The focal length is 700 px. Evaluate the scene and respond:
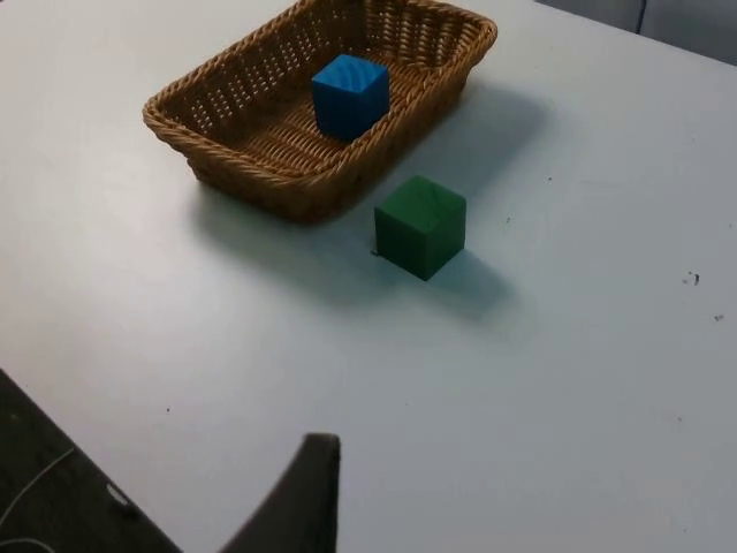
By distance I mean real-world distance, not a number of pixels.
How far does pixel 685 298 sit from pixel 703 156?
0.570 feet

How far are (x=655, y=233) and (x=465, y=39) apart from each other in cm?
26.3

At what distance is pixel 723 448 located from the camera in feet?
1.402

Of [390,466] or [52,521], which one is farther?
[52,521]

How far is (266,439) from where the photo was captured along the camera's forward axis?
0.446 m

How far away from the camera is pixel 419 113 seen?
58.5 cm

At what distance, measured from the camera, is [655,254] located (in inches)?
21.17

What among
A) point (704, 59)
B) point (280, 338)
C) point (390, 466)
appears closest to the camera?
point (390, 466)

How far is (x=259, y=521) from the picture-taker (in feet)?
0.283

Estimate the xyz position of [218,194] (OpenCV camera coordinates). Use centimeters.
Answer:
(-12.9, -8.9, 61.0)

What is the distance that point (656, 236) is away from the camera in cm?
55.0

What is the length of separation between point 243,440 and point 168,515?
0.061 metres

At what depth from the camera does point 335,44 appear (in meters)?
0.729

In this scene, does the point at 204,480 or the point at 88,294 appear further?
the point at 88,294

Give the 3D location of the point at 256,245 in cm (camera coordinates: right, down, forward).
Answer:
(-9.0, -4.1, 56.4)

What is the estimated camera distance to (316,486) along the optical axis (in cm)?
9.5

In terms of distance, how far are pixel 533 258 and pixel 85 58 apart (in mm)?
544

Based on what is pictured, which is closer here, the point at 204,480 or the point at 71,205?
the point at 204,480

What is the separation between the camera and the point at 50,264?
562mm

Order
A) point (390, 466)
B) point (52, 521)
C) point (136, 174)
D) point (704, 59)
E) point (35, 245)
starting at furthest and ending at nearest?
point (52, 521)
point (704, 59)
point (136, 174)
point (35, 245)
point (390, 466)

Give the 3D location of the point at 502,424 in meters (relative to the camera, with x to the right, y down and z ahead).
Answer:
(0.085, 0.081, 0.444)

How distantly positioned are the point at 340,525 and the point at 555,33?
0.588 meters

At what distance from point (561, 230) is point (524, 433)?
19.1cm
